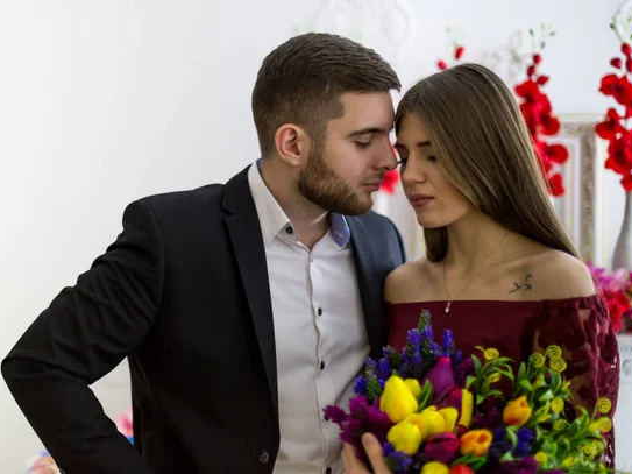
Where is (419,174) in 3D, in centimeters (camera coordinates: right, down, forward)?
(25, -15, 197)

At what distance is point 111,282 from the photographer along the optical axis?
6.08 feet

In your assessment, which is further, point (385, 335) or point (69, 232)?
point (69, 232)

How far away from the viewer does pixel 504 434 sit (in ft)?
4.33

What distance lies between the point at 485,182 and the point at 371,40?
1853 millimetres

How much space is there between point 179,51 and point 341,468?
2341 millimetres

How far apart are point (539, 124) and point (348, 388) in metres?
1.44

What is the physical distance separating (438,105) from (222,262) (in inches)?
25.6

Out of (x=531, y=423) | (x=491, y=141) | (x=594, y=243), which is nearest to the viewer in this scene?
(x=531, y=423)

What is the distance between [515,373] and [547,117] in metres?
1.45

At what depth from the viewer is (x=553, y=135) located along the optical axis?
3.12m

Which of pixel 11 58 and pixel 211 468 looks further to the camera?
pixel 11 58

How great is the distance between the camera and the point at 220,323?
1951 millimetres

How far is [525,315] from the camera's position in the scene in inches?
73.5

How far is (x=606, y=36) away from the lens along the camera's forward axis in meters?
3.47

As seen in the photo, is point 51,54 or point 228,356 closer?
point 228,356

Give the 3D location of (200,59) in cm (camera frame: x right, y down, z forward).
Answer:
(-53, -82, 372)

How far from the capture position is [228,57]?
3.72 meters

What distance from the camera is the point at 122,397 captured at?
149 inches

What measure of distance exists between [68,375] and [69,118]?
2.25 meters

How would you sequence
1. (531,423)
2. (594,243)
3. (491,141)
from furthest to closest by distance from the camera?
1. (594,243)
2. (491,141)
3. (531,423)

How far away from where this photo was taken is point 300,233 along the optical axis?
217cm

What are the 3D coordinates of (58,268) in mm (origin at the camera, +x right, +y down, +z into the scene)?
(-1222, 149, 3819)
